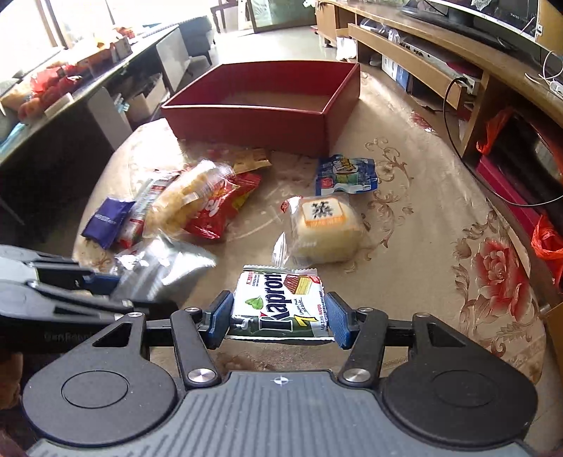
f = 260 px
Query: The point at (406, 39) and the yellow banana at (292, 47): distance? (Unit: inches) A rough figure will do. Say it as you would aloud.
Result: not in this picture
